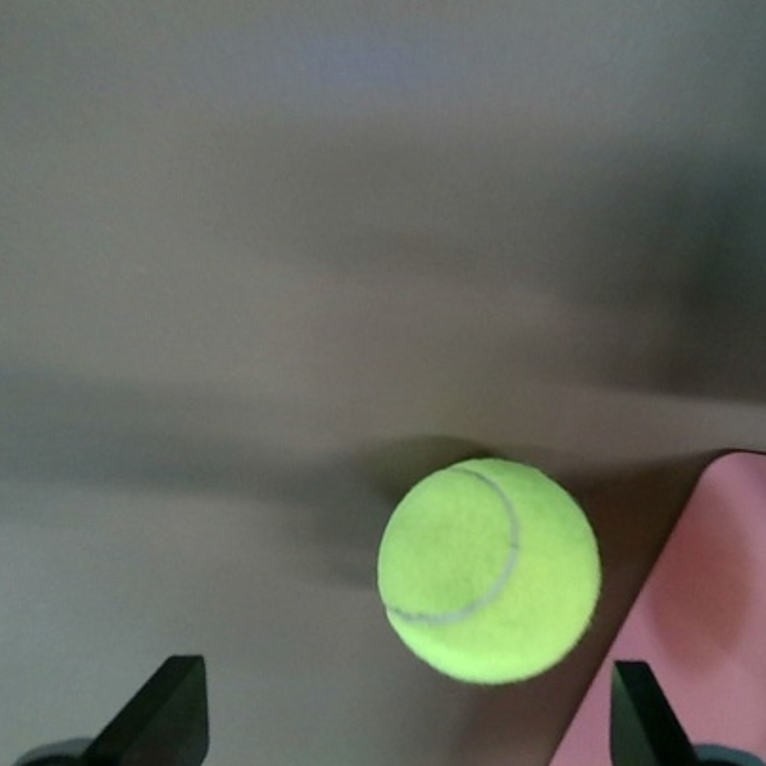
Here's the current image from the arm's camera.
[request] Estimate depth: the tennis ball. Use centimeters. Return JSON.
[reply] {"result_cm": 20}
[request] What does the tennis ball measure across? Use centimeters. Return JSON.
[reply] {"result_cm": 6}
